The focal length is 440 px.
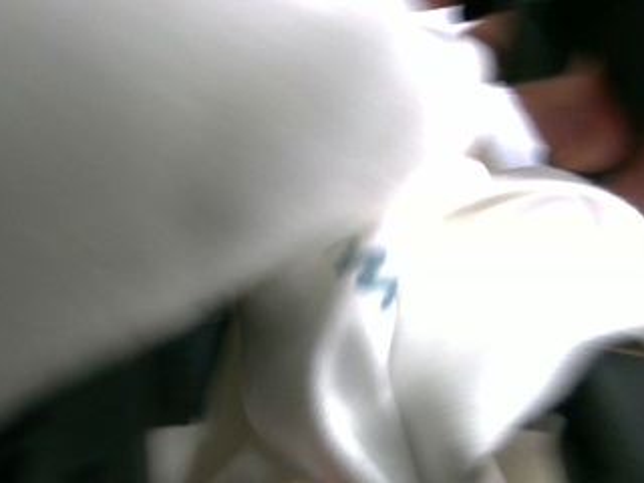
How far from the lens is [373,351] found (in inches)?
3.08

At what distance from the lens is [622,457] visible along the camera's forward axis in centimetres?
5.8

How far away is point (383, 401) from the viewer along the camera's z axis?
0.252 ft

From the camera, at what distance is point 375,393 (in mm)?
77
